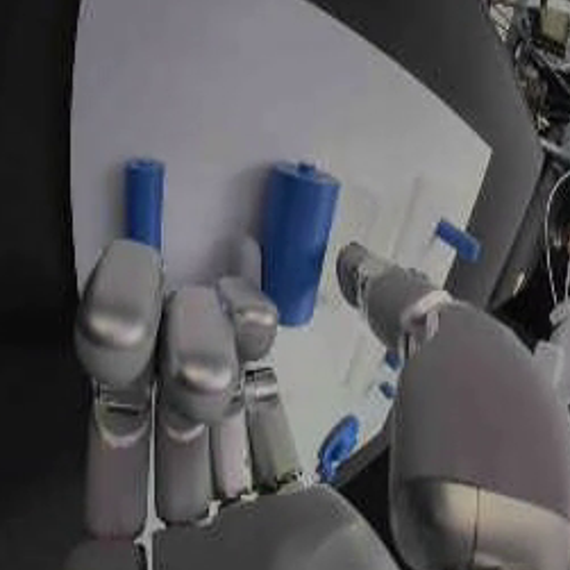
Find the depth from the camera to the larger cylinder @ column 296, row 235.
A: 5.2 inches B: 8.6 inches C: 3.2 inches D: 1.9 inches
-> A
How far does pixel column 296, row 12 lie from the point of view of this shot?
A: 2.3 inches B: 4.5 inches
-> B
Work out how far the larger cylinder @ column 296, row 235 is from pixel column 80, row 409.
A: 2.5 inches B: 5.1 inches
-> B
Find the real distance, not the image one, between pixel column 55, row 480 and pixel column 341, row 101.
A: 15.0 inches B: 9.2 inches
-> B
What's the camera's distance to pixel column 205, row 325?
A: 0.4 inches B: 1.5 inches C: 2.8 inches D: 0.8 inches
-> C
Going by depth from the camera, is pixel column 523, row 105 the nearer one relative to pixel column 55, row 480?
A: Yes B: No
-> B
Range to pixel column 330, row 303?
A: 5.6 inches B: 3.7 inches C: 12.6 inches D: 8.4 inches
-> D
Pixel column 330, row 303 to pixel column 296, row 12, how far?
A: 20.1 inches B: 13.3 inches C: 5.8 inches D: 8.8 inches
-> C
